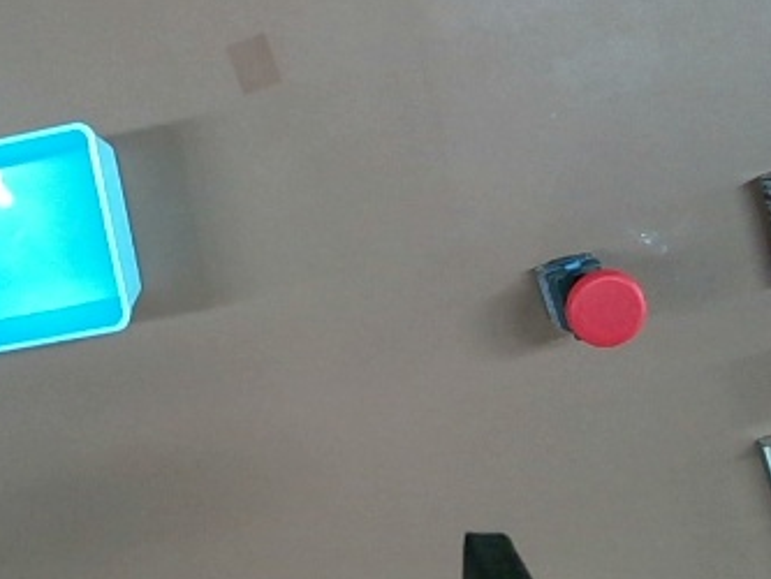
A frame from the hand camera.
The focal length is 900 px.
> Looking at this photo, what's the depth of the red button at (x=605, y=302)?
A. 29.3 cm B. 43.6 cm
B
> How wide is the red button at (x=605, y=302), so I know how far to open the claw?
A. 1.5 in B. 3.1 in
A
